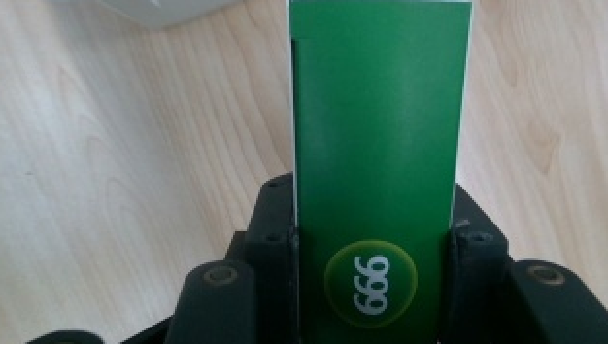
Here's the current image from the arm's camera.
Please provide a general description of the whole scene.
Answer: A green box with pale edges is positioned between the two sides of a black gripper, and a round emblem with three pale digits is printed on its face. Behind it is a light surface with a wood-grain pattern. Part of a pale grey or white object is visible at the top left.
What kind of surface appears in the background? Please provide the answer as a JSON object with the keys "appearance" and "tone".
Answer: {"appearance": "wood grain", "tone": "light"}
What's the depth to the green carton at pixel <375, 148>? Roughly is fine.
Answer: 7 cm
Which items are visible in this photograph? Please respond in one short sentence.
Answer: A green box, a black gripper and part of a pale grey or white object are visible.
